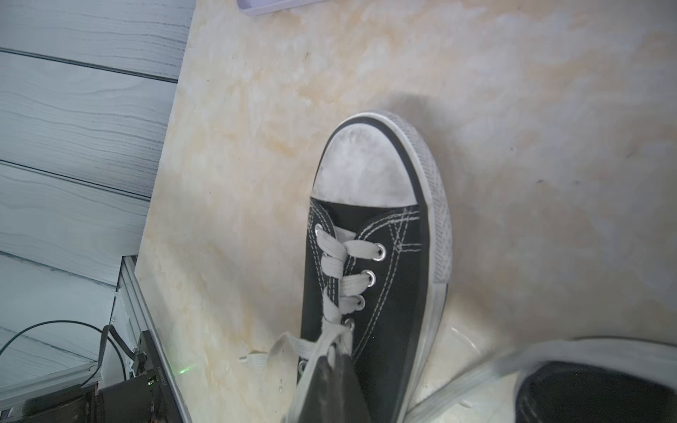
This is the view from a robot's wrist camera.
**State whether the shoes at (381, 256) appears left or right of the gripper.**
Going by the photo, right.

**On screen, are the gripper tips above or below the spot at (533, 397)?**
The gripper tips appear above the spot at (533, 397) in the picture.

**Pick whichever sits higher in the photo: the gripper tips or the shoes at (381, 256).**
The shoes at (381, 256) is higher in the photo.

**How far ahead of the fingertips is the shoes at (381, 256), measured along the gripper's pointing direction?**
The shoes at (381, 256): 4.1cm.

